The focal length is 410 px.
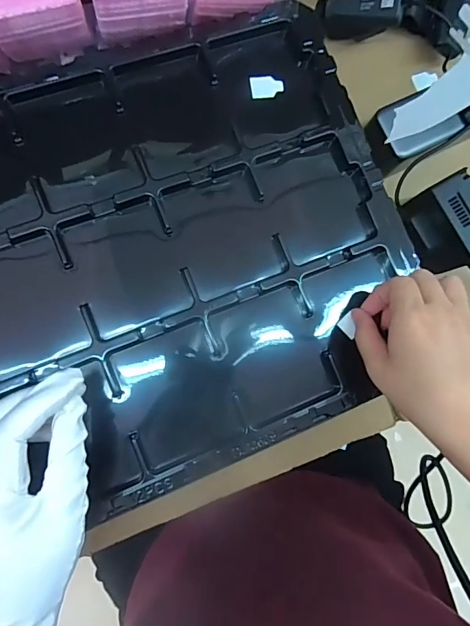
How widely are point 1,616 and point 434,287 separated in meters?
0.336

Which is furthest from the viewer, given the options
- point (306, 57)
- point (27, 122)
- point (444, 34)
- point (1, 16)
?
point (27, 122)

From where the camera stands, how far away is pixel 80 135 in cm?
58.4

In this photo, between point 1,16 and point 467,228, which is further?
point 467,228

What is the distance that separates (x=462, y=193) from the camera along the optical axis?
14.32 inches

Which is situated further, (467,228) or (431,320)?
(467,228)

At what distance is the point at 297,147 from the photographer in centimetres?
35.2

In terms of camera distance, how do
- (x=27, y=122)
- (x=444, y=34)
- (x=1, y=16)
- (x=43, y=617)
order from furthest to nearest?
(x=27, y=122)
(x=444, y=34)
(x=1, y=16)
(x=43, y=617)

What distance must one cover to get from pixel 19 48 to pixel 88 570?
1.871ft

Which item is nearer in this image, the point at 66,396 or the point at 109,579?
the point at 66,396

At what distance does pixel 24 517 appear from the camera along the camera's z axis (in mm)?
221

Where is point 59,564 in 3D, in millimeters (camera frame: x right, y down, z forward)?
(-99, 142, 233)

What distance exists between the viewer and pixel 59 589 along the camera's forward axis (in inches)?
9.39

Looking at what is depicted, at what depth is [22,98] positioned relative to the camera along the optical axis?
322 millimetres

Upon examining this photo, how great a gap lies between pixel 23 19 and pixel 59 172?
0.296m

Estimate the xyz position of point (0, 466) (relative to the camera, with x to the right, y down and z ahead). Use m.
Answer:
(-0.125, 0.081, 0.220)

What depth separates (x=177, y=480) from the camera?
0.306 metres

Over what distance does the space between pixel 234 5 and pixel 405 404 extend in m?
0.343

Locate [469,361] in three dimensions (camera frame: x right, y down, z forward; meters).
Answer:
(0.154, 0.032, 0.272)

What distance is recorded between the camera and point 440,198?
35.8 cm

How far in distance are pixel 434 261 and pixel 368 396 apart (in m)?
0.148

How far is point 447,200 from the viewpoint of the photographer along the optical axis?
35.8 centimetres

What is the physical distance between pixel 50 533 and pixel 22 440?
2.12 inches
